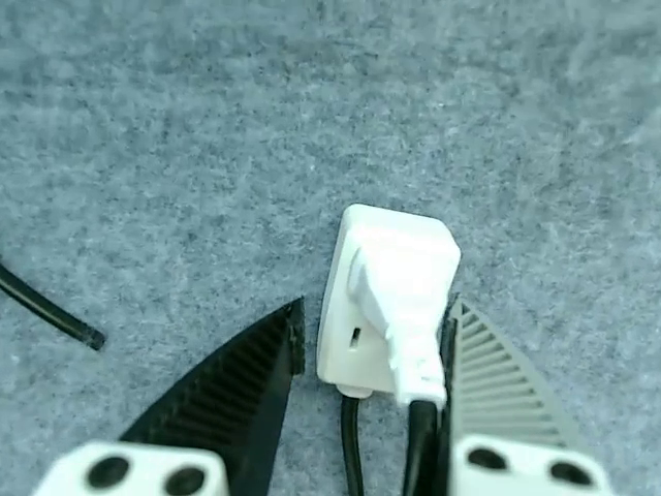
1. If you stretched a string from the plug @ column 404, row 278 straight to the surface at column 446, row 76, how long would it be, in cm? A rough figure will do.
The distance is about 5 cm.
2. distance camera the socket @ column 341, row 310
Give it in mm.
The depth is 125 mm.
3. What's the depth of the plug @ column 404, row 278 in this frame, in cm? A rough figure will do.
About 11 cm from the camera.
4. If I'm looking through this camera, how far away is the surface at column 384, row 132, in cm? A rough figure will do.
Somewhere near 13 cm.
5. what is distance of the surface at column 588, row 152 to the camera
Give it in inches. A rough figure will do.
Its depth is about 5 in.
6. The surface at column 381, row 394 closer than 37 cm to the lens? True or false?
true
